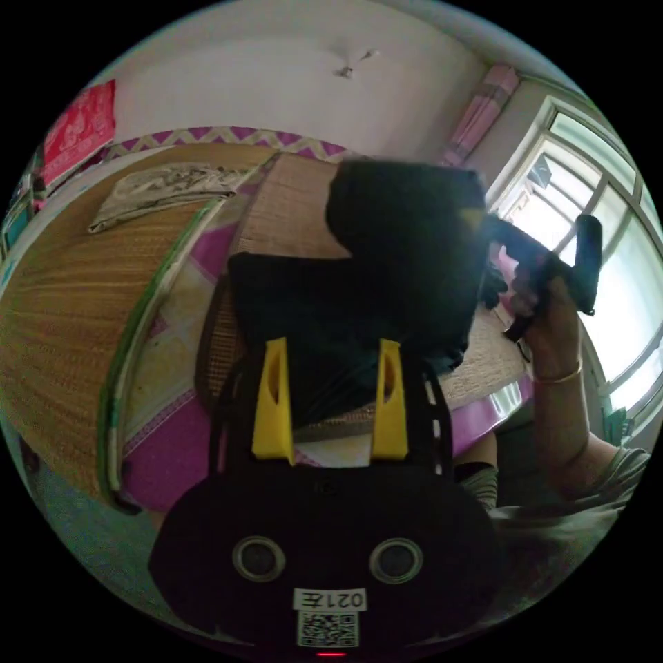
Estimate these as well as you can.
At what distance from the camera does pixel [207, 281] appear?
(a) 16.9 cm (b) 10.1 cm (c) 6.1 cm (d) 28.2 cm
d
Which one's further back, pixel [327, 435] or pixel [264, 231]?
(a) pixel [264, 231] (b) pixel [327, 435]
a
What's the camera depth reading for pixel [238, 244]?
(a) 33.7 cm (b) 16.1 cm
a
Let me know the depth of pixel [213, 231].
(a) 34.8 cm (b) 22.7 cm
a
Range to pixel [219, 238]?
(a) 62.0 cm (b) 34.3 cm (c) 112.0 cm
b
